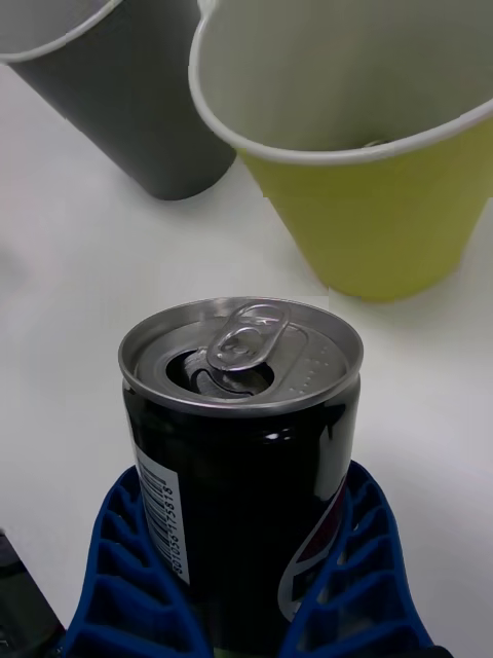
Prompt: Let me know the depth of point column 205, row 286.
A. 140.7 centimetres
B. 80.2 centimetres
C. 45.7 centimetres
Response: C

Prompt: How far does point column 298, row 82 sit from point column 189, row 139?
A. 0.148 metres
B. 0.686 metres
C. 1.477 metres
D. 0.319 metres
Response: A

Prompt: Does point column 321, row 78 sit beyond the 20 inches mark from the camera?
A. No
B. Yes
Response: A

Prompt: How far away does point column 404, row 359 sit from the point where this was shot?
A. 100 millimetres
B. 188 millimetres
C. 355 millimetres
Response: C

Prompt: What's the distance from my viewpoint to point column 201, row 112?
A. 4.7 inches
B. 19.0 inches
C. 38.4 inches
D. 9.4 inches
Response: D

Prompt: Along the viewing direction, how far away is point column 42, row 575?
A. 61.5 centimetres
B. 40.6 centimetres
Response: B

